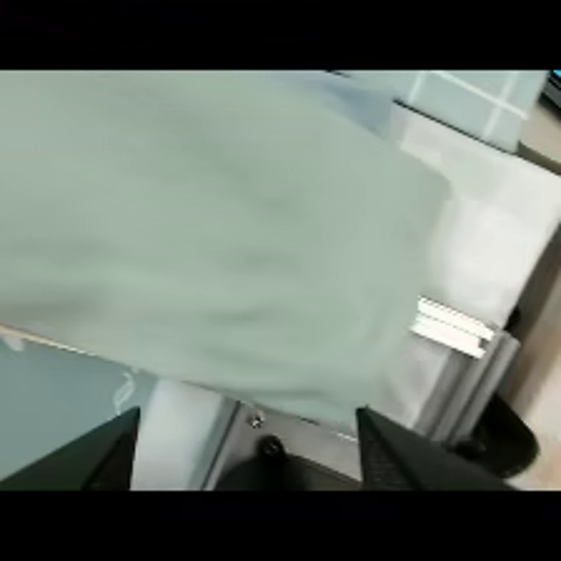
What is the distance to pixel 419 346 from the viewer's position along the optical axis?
1.375 feet

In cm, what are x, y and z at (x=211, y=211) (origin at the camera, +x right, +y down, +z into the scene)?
(-2.1, -6.5, 37.1)

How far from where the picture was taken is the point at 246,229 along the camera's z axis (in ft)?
1.23

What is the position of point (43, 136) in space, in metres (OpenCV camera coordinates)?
(-0.123, -0.108, 0.354)

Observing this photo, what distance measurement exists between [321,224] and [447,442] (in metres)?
0.20

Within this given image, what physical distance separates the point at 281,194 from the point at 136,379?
0.17 m

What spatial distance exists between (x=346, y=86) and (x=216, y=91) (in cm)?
8.4

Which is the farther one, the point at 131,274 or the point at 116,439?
the point at 131,274

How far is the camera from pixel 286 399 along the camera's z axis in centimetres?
41.1

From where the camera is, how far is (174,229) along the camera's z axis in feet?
1.22

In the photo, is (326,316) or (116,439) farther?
(326,316)

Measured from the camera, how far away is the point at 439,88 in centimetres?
37.5

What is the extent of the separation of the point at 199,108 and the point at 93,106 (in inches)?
2.52

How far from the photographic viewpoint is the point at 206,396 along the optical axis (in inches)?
16.62

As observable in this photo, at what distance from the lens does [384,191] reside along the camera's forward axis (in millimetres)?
378

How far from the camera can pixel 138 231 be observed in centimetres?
36.9

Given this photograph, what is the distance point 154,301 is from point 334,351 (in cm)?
12.7

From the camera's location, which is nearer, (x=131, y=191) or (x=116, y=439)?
(x=116, y=439)

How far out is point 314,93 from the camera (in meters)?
0.36

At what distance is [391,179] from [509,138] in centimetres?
8.6

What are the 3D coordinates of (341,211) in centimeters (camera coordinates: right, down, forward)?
(6.5, -6.6, 37.9)
